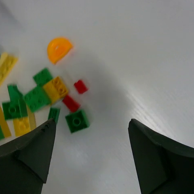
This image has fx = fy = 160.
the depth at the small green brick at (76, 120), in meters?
0.266 meters

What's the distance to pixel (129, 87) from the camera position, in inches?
10.8 inches

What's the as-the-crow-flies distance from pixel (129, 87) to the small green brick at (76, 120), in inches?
4.1 inches

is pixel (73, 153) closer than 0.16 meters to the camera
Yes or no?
no

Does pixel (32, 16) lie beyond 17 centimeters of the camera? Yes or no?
yes

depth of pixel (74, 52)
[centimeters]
28.4 centimeters

